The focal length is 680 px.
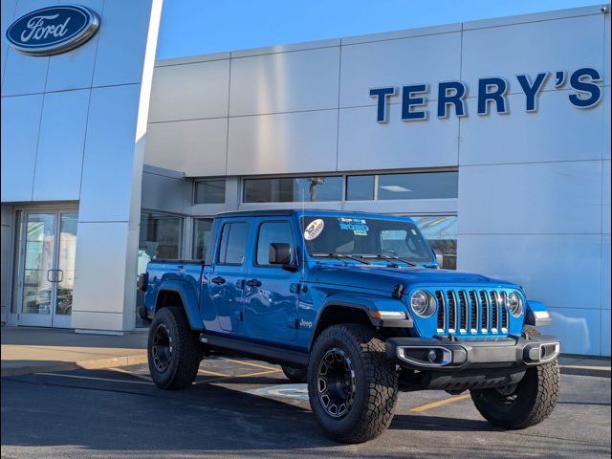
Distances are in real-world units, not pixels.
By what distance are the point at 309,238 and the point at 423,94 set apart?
8645mm

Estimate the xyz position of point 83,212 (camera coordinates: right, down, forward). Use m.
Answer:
(-4.86, -0.37, 14.95)

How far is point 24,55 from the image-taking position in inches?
635

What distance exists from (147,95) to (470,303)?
424 inches

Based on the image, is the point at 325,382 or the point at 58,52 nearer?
the point at 325,382

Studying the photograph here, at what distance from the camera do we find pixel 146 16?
587 inches

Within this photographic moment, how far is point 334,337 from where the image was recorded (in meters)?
5.98

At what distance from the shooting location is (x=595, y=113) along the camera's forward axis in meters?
13.2

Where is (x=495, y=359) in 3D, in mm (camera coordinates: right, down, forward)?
(1586, 1082, 5711)

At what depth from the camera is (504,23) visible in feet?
46.3

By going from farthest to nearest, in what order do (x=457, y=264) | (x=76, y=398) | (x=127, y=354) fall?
(x=457, y=264), (x=127, y=354), (x=76, y=398)

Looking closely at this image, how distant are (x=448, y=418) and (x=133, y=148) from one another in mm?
9636

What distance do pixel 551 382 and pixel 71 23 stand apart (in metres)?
13.5

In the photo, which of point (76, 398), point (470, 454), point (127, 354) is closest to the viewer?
point (470, 454)

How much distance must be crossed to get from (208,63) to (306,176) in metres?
3.94

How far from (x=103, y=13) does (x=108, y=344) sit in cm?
761

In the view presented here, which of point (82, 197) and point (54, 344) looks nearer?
point (54, 344)

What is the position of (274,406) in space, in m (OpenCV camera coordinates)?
(-0.35, 2.00, 7.70)

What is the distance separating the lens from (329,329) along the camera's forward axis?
6105mm

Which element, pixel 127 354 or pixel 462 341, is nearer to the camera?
pixel 462 341

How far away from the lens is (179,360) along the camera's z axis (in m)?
8.27

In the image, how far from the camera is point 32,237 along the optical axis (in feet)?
54.6

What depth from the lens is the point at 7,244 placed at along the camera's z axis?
16.5 metres
